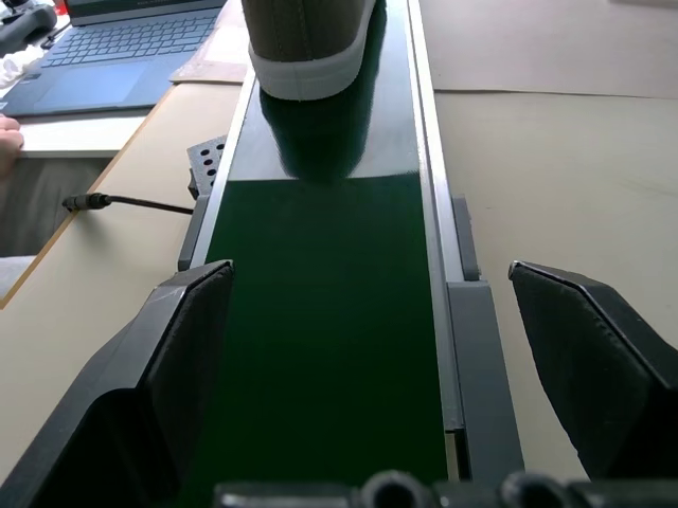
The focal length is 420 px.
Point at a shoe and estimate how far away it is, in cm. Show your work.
Position in the image: (307, 42)
Edge pixels: (250, 50), (363, 50)
Size in pixels = 363 − 250 = 113 px
Physical size ≈ 5.8 cm
Depth = focal length × physical size ÷ size in pixels = 420 × 5.8 ÷ 113 = 21.6 cm
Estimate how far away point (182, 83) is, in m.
0.37
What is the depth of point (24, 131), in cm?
43.8
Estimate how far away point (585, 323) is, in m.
0.07
